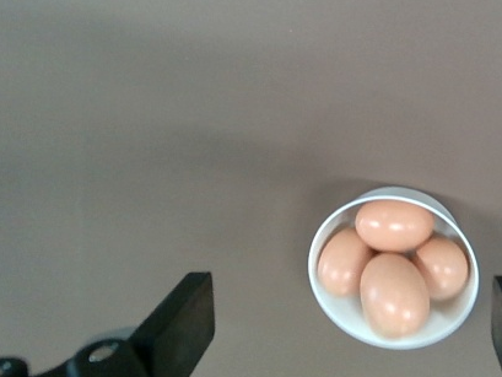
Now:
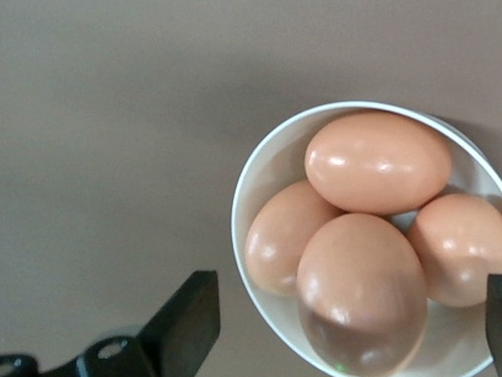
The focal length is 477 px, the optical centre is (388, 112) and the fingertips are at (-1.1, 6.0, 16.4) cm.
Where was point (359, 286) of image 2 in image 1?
[399, 293]
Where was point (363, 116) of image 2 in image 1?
[386, 201]
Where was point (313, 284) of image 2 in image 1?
[373, 293]
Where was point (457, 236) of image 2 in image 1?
[440, 263]
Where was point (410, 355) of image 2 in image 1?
[418, 326]
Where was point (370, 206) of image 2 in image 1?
[393, 248]
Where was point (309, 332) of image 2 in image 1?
[371, 318]
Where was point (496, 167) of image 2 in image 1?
[458, 223]
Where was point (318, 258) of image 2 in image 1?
[375, 279]
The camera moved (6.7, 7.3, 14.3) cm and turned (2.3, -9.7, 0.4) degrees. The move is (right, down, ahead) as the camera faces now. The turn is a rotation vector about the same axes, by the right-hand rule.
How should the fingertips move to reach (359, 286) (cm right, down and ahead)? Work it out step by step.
Match in image 1: (399, 293)
Lens distortion: small
Without the rotation = (399, 293) rotated by (-2.3, 9.7, -0.4) degrees = (483, 319)
Disparity in x = 483 - 359 = 124 px
Pixels from centre = 483 - 388 = 95 px
Depth = (focal length * move right - pixels from centre * move ahead) / disparity = (477 * 6.7 - 95 * 14.3) / 124 = (3195.9 - 1358.5) / 124 = 1837.4 / 124 = 14.8 cm
Right of the camera = (x - centre x) * depth / focal length = (359 - 388) * 14.8 / 477 = -0.9 cm
Down from the camera = (y - centre y) * depth / focal length = (286 - 112) * 14.8 / 477 = 5.4 cm
Offset = (right, down, depth) - fingertips = (-0.9, 5.4, 14.8) - (-1.1, 6.0, 16.4) = (0.2, -0.6, -1.6) cm
Between the fingers? yes
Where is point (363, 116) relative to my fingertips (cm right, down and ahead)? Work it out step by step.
Match in image 1: (386, 201)
Lens distortion: small
Without the rotation = (386, 201) rotated by (-2.3, 9.7, -0.4) degrees = (469, 222)
Disparity in x = 469 - 363 = 106 px
Pixels from centre = 469 - 388 = 81 px
Depth = (focal length * move right - pixels from centre * move ahead) / disparity = (477 * 6.7 - 81 * 14.3) / 106 = (3195.9 - 1158.3) / 106 = 2037.6 / 106 = 19.2 cm
Right of the camera = (x - centre x) * depth / focal length = (363 - 388) * 19.2 / 477 = -1.0 cm
Down from the camera = (y - centre y) * depth / focal length = (116 - 112) * 19.2 / 477 = 0.2 cm
Offset = (right, down, depth) - fingertips = (-1.0, 0.2, 19.2) - (-1.1, 6.0, 16.4) = (0.1, -5.8, 2.8) cm
Between the fingers? no
